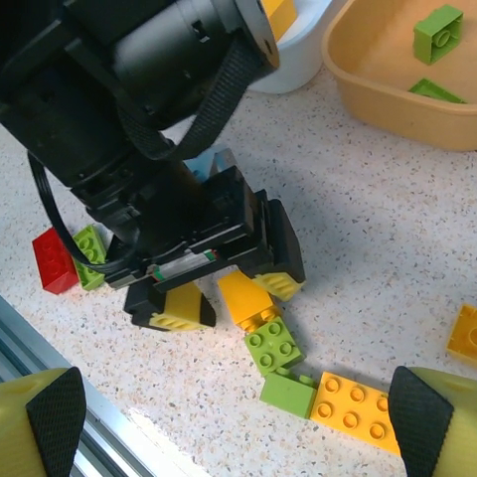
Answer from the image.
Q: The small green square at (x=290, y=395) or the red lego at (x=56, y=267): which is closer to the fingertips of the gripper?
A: The small green square.
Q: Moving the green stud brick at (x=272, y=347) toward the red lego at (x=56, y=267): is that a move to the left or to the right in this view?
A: Left.
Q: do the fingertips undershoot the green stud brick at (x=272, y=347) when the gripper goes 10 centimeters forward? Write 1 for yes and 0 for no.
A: 1
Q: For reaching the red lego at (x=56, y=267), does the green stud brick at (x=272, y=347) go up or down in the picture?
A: Up.
